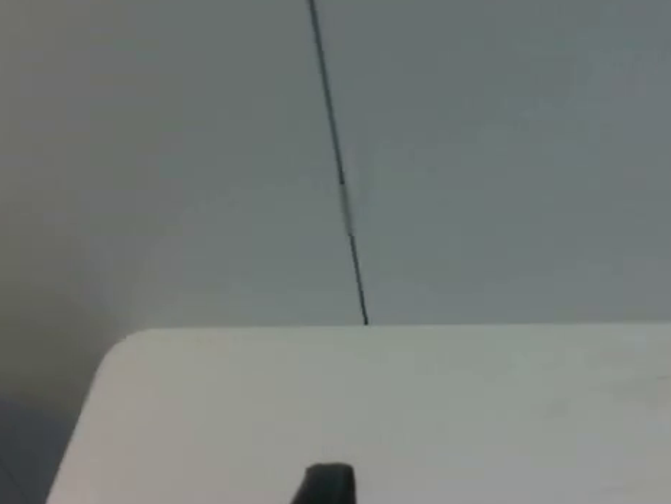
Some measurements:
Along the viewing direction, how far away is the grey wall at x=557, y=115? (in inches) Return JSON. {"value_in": 21.9}
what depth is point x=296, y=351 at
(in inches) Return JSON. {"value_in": 28.1}
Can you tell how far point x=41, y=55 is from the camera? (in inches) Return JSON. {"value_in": 21.8}
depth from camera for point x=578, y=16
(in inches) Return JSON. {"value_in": 20.0}
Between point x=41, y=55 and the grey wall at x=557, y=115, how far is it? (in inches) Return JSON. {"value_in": 12.5}
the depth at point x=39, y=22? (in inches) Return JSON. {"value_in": 21.1}
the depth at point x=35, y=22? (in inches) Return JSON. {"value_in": 21.1}
